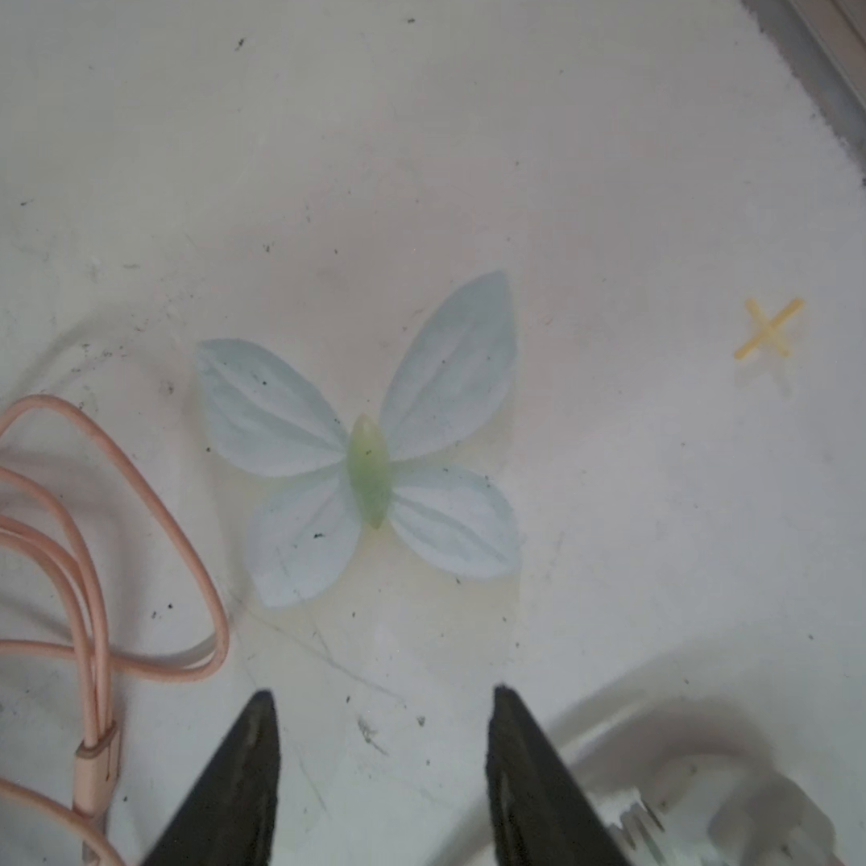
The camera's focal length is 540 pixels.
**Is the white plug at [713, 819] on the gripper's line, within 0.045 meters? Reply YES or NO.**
NO

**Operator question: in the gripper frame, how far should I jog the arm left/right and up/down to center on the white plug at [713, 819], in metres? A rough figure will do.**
right: 0.08 meters and down: 0.06 meters

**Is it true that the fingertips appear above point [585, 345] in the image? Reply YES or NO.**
NO

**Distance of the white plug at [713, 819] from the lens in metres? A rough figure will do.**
0.14 meters

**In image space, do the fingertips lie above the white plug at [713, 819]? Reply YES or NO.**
YES

